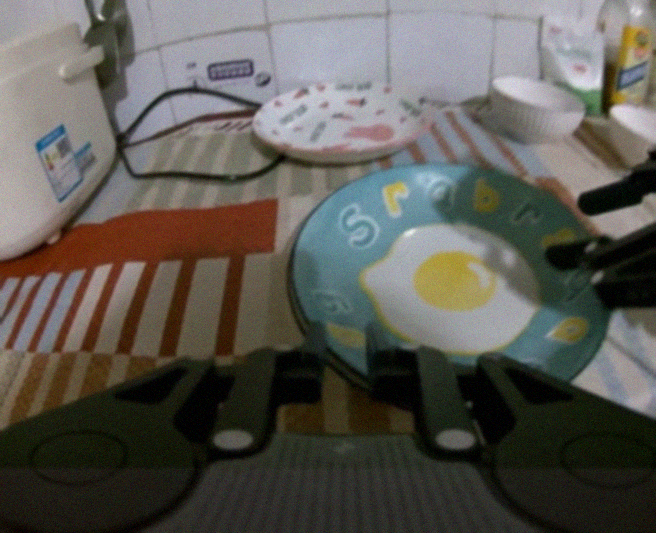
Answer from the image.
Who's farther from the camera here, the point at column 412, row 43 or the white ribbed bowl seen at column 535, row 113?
point at column 412, row 43
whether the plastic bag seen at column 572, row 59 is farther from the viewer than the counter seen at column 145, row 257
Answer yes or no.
yes
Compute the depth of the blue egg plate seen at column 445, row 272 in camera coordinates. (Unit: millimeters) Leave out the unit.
236
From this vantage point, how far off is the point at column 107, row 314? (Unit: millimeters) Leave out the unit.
253
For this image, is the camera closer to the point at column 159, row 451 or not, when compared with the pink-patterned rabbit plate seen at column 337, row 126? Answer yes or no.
yes
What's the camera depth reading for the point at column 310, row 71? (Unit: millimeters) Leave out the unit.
451
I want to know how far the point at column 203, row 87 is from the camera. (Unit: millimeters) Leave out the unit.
454
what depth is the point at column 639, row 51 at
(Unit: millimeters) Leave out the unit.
342
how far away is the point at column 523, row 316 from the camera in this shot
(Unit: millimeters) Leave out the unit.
204
